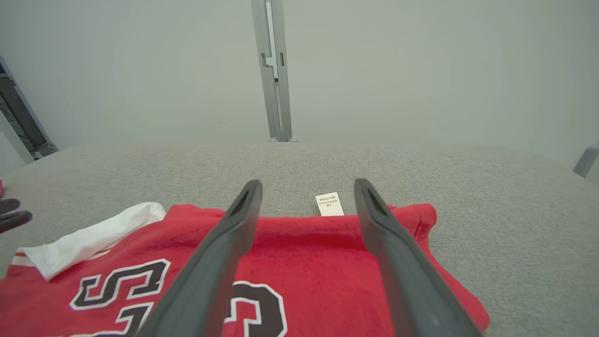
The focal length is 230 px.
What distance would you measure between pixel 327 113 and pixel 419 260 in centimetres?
68.8

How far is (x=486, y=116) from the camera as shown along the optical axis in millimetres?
657

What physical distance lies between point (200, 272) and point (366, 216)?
5.8 centimetres

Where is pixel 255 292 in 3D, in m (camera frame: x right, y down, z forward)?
(-0.030, 0.088, 0.161)

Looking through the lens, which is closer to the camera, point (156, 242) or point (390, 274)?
point (390, 274)

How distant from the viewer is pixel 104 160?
16.56 inches

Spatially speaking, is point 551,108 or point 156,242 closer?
point 156,242

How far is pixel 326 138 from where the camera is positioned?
76.7 centimetres

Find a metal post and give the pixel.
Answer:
[274, 70]

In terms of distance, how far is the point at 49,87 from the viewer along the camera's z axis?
805 mm

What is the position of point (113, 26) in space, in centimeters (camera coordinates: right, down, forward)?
(-56.1, -42.9, 67.2)

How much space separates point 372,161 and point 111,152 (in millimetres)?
504

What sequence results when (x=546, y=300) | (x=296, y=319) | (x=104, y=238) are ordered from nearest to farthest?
(x=296, y=319) < (x=546, y=300) < (x=104, y=238)

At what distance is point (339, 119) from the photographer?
28.60 inches

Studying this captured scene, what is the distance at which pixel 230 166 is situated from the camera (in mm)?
367

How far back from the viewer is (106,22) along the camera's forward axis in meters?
0.667

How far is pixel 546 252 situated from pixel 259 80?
27.52 inches

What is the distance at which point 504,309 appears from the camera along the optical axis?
16.9cm
